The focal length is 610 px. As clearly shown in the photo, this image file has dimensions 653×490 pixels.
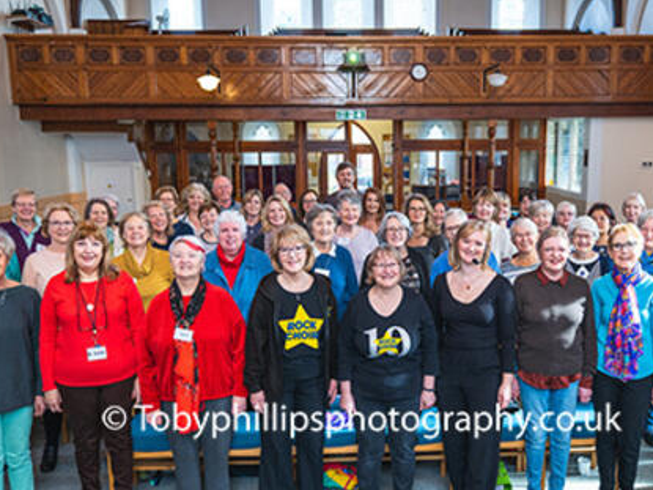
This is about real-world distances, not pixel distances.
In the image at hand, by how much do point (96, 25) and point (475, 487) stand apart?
33.0ft

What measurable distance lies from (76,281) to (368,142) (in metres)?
9.62

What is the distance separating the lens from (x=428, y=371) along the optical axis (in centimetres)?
312

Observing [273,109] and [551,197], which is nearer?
[273,109]

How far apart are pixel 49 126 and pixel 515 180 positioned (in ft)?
26.8

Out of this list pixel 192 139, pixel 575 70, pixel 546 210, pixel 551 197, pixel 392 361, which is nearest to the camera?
pixel 392 361

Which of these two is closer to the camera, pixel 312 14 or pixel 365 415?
pixel 365 415

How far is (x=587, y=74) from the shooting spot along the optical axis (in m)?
9.75

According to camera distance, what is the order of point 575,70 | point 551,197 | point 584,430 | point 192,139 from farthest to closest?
point 551,197, point 192,139, point 575,70, point 584,430

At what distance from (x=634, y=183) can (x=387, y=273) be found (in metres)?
9.14

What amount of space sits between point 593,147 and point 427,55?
344 centimetres

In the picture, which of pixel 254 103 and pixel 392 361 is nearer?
pixel 392 361

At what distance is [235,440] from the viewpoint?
145 inches

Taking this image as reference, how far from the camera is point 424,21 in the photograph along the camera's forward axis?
15560 millimetres

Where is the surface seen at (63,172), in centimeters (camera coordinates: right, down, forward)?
(-478, -132, 1171)

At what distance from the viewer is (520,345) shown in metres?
3.14

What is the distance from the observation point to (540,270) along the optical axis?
3.12 meters

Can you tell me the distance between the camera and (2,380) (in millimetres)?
3118

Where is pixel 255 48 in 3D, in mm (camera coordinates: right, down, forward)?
(-1108, -3129, 9992)

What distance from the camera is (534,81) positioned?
9809 mm

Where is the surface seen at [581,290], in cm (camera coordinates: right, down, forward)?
(131, 23, 305)

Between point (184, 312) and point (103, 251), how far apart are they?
525 mm

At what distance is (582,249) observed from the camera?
13.1ft
